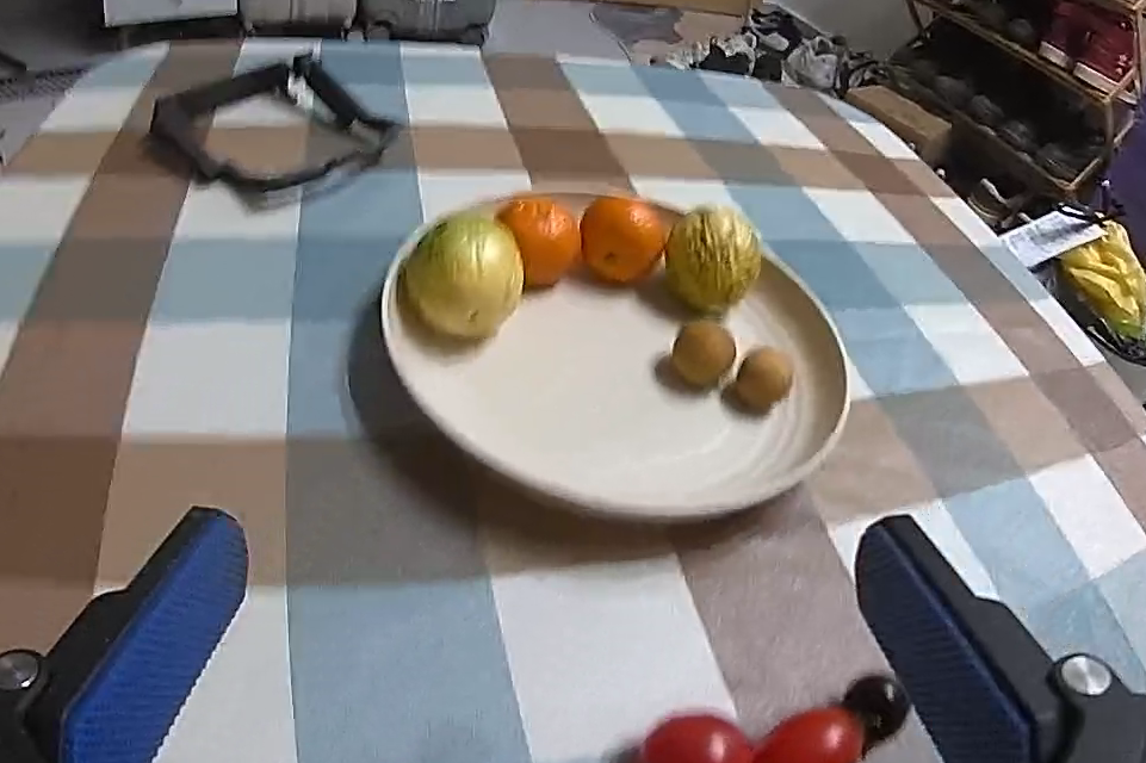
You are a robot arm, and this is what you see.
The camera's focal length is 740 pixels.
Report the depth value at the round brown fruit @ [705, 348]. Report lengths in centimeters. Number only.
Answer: 29.5
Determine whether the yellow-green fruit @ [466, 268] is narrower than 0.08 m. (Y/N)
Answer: Y
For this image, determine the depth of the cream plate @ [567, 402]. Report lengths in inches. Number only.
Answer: 11.4
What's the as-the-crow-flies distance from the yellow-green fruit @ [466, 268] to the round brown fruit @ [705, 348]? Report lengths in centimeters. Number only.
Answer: 10.1
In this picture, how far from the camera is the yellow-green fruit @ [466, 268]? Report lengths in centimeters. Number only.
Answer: 27.9
